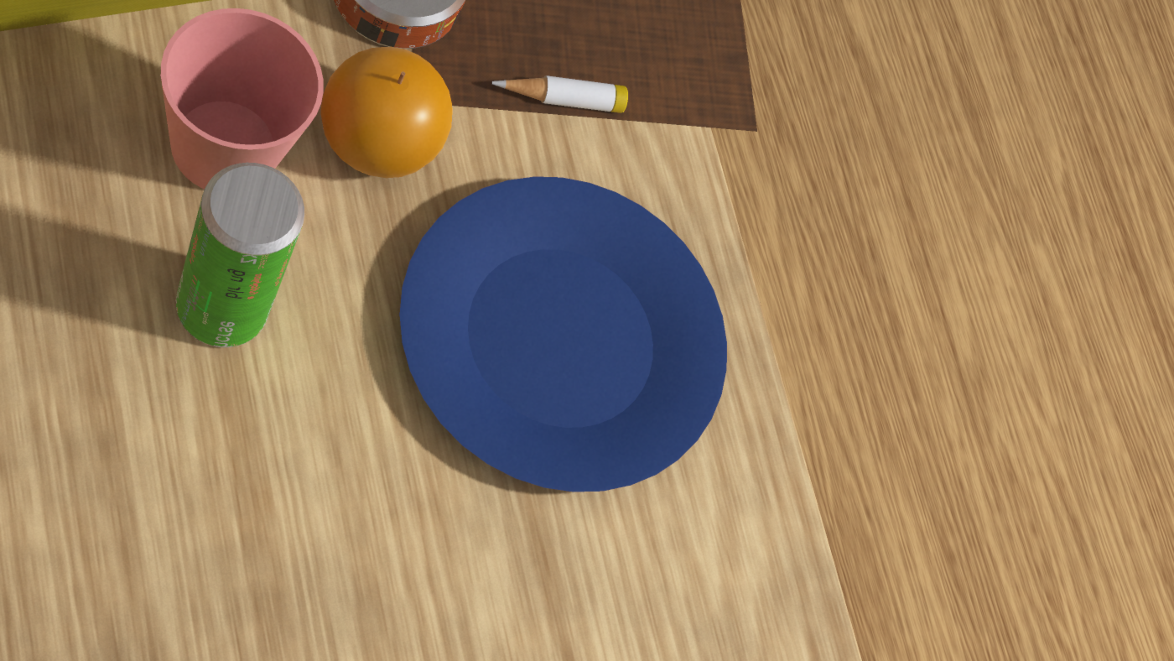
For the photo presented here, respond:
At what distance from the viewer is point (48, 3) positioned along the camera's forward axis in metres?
1.094

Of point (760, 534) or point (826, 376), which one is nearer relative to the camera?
point (760, 534)

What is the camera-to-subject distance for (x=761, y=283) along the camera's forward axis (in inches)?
90.52

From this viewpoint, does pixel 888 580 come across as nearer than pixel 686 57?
No

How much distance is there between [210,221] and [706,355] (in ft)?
1.104

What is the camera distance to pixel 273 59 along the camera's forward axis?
3.572 feet

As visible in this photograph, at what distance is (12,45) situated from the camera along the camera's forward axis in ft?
3.616

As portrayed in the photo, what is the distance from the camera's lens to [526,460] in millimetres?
1082

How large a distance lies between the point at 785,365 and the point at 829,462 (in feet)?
0.427

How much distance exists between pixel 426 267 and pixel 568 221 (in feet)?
0.331

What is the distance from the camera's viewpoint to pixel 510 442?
1.085 m

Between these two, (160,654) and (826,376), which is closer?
(160,654)

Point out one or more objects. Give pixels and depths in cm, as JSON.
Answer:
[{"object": "cup", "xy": [236, 91], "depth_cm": 111.7}, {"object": "marker", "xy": [570, 92], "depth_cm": 118.7}]

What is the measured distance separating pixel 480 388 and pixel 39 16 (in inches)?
13.44

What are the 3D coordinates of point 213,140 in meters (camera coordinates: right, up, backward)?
(-0.205, 0.104, -1.025)

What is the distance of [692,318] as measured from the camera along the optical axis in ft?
3.787

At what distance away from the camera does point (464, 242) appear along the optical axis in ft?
3.700

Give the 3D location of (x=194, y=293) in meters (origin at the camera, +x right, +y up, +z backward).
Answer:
(-0.214, 0.020, -1.017)
